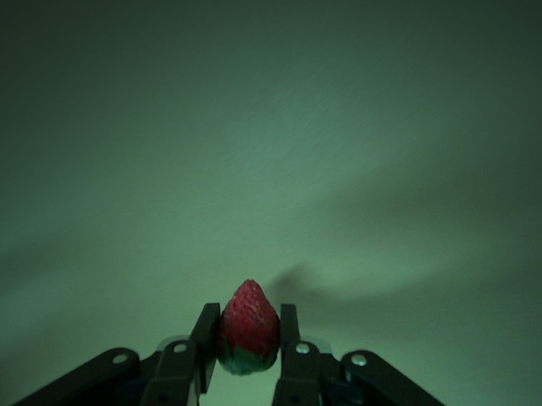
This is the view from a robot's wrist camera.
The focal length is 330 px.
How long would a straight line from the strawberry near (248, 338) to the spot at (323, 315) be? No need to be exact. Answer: 7cm
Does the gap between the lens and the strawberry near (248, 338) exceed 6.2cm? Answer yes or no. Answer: Yes
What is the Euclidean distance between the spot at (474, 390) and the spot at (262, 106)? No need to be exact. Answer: 19cm
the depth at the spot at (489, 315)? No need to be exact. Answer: 16cm
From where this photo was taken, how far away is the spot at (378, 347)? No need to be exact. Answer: 18cm
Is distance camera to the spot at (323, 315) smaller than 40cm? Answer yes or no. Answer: Yes
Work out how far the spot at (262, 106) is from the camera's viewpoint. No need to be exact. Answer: 18cm
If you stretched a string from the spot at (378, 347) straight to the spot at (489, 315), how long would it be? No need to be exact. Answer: 6cm
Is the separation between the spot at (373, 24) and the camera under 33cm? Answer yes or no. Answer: Yes
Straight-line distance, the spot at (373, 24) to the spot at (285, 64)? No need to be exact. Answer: 5cm
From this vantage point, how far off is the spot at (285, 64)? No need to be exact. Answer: 17cm
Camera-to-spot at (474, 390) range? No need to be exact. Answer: 17cm
